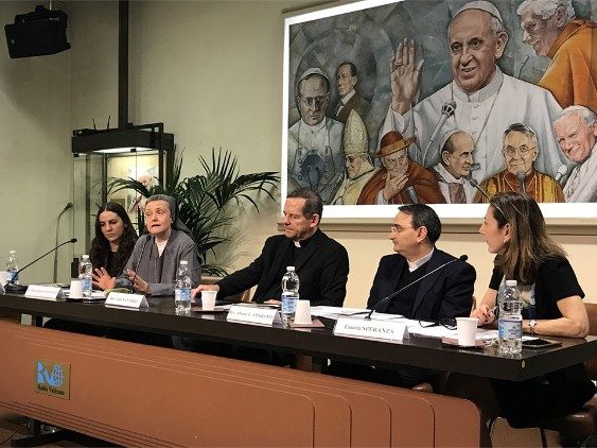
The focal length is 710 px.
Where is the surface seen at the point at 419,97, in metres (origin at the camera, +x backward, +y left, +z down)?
(-4.43, -0.76, -0.79)

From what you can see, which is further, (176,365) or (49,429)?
(49,429)

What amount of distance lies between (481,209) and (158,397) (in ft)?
7.46

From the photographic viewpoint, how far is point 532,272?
2.63 meters

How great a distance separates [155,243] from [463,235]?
6.01ft

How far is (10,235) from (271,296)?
12.1 feet

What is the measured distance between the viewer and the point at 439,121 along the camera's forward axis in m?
4.34

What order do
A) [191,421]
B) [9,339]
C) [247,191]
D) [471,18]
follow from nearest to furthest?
1. [191,421]
2. [9,339]
3. [471,18]
4. [247,191]

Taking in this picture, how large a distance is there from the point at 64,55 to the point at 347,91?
3.38 metres

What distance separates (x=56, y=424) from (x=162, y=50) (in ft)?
12.4

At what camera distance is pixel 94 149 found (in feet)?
19.6

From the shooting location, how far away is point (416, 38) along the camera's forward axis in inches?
175

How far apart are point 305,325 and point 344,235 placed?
95.3 inches

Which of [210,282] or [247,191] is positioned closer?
[210,282]

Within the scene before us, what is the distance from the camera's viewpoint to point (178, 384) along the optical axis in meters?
2.69

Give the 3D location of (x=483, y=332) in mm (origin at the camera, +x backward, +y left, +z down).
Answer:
(-2372, -620, 365)

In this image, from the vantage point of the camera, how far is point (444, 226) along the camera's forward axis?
14.2ft

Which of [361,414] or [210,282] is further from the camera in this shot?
[210,282]

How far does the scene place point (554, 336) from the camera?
7.97 ft

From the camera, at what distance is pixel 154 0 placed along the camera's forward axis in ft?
20.4

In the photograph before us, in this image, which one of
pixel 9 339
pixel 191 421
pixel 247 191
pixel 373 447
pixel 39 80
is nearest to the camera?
pixel 373 447

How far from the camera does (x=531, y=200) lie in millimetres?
2661

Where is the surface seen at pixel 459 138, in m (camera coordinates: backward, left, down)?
(-4.25, -0.97, -0.51)
